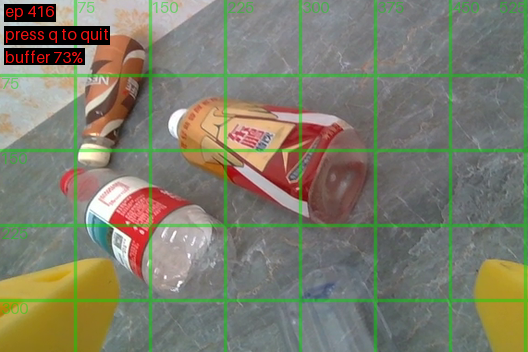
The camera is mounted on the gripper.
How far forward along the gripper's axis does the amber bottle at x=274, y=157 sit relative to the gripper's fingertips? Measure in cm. 13.4
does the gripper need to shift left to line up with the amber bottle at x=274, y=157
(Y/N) Y.
